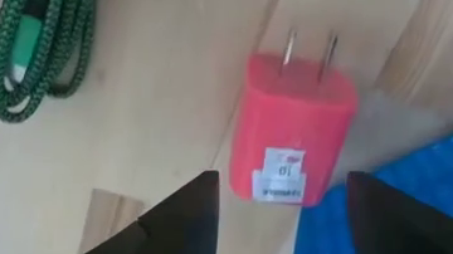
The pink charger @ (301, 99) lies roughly 2.5 centimeters from the fingertips.
